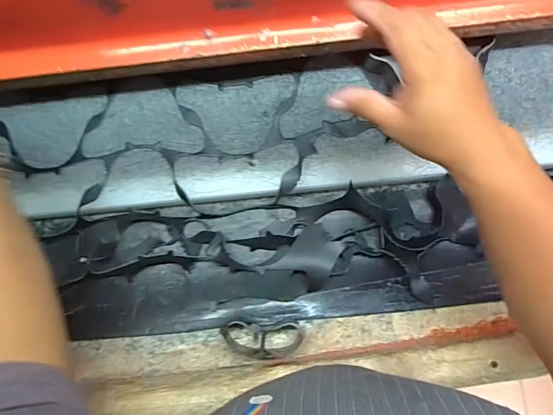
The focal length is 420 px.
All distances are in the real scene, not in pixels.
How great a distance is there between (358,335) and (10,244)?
34.8 cm

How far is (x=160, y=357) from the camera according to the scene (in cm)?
46.2

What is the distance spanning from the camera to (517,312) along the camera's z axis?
0.35 meters

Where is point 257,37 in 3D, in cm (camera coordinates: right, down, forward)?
(-1.9, -17.3, 42.7)

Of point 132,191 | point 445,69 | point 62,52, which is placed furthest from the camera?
point 132,191

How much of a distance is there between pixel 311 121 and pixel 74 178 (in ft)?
0.91

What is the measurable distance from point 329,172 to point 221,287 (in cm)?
18.0

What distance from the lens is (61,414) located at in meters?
0.29

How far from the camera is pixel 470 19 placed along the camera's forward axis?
0.43 metres

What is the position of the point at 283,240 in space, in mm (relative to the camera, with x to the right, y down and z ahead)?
(8, 39, 493)

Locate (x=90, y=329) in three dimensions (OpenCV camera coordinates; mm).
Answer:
(-208, 136, 469)

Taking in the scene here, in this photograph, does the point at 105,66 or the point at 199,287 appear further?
the point at 199,287

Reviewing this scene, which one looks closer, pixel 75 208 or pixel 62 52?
pixel 62 52

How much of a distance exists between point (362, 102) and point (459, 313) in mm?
280

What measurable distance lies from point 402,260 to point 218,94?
281mm

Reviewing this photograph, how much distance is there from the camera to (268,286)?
0.47 m

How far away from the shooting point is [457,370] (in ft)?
1.39

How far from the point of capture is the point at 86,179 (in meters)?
0.48

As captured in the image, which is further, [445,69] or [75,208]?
[75,208]

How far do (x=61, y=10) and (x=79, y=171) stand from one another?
0.17 metres

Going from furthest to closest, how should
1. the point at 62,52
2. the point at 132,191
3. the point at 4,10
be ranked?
the point at 132,191 > the point at 62,52 > the point at 4,10

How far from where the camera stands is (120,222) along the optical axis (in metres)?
0.50

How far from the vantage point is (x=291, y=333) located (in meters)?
0.47
